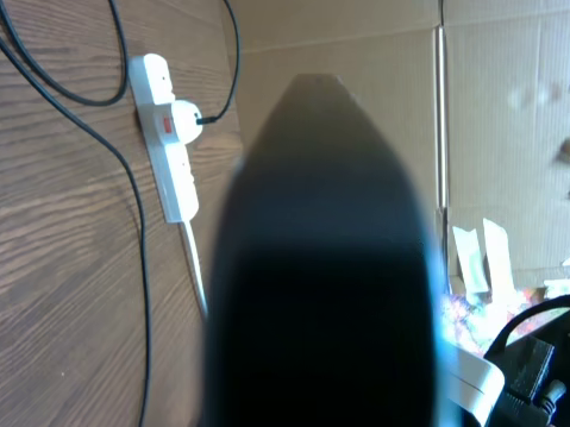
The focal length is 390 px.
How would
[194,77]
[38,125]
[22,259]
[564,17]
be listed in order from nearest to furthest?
[22,259] → [38,125] → [194,77] → [564,17]

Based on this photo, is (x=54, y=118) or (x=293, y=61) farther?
(x=293, y=61)

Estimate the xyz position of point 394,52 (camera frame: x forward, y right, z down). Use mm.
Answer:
(769, 223, -327)

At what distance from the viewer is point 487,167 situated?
802 mm

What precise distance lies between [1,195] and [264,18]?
0.659 meters

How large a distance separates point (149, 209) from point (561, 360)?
42.5cm

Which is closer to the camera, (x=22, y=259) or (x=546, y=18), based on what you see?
(x=22, y=259)

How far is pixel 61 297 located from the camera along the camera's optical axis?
1.091 feet

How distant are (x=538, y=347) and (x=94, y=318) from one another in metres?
0.357

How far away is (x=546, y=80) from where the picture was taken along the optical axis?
73.1 cm

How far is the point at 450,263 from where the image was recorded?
88.2 cm

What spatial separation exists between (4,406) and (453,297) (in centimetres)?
87.4

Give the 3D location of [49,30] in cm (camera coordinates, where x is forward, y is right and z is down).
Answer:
(34.8, -20.2, -15.8)

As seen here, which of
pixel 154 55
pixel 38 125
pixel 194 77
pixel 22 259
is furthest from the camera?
pixel 194 77

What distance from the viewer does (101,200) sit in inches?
15.44

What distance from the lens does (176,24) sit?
596 mm

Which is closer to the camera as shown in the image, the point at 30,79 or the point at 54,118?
the point at 30,79

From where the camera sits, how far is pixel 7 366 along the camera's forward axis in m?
0.281

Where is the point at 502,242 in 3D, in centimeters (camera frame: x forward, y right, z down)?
(84.6, 50.0, 6.6)

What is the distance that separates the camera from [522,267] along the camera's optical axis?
0.855 metres

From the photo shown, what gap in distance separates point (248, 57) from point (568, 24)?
2.092 ft

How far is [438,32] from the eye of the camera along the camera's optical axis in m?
0.743

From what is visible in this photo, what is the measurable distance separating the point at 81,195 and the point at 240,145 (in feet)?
1.685
